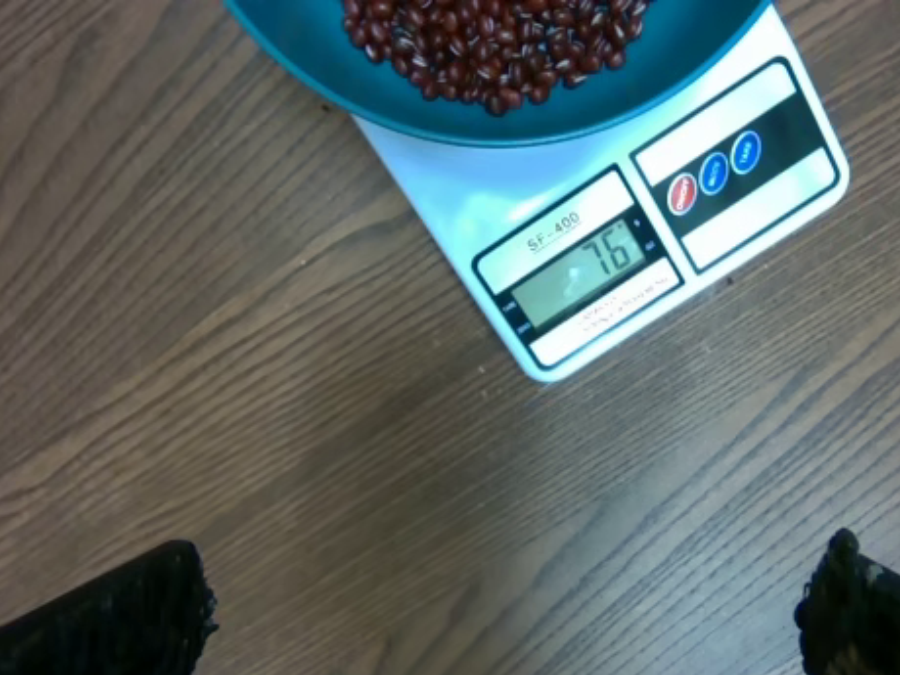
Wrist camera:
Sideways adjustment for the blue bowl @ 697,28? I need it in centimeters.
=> 5.4 cm to the right
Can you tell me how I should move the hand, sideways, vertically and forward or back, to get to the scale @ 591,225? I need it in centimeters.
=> 2.9 cm to the right, 0.8 cm up and 17.5 cm forward
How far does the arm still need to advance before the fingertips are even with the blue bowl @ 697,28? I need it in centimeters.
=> 14.3 cm
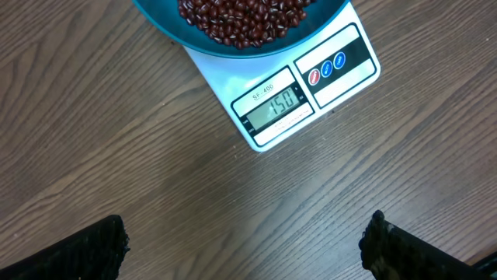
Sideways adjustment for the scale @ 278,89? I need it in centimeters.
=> 2.9 cm to the right
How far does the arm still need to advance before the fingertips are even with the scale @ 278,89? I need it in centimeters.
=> 17.5 cm
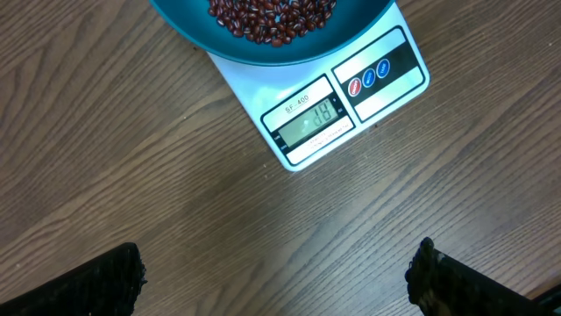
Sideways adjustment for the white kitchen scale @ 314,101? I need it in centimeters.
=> 2.9 cm to the right
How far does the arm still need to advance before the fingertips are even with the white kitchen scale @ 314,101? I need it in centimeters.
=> 17.4 cm
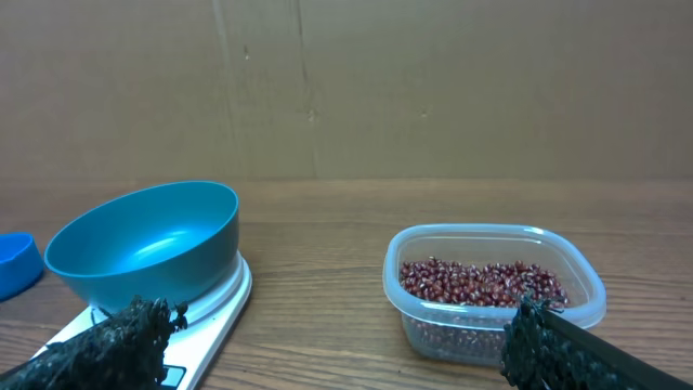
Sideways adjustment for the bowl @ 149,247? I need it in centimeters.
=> 21.9 cm to the left
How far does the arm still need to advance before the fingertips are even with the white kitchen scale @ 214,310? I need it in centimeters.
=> 17.9 cm
